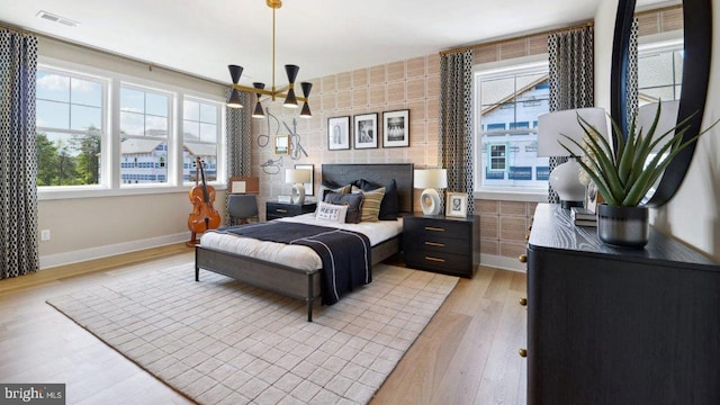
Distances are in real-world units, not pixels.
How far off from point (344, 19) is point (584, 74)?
2529 millimetres

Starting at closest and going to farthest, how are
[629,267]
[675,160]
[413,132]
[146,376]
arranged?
[629,267]
[675,160]
[146,376]
[413,132]

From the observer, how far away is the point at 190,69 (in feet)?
15.9

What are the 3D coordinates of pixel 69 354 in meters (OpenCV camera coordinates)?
(-1.86, 0.98, 2.04)

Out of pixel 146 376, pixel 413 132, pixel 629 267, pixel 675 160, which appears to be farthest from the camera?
pixel 413 132

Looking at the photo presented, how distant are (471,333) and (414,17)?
2.99 m

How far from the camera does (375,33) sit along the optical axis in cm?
358

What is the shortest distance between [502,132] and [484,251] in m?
1.49

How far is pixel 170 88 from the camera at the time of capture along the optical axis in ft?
16.3

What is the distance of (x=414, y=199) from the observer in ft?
14.4

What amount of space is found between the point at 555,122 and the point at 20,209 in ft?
17.4

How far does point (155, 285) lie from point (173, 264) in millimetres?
773

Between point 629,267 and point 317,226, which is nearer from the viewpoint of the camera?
point 629,267

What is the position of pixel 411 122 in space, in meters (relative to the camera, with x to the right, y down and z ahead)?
(0.70, -1.11, 4.37)

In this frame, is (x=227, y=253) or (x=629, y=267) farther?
(x=227, y=253)

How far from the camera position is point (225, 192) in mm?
5871

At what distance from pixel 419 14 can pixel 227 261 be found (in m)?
3.06

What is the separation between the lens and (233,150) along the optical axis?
5.83 m

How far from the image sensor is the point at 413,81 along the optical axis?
4.34 meters

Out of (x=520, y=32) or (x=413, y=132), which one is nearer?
(x=520, y=32)

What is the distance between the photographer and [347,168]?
4.88 m

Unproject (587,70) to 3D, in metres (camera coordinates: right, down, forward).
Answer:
(2.34, -1.36, 3.26)

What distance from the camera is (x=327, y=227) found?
3461 mm
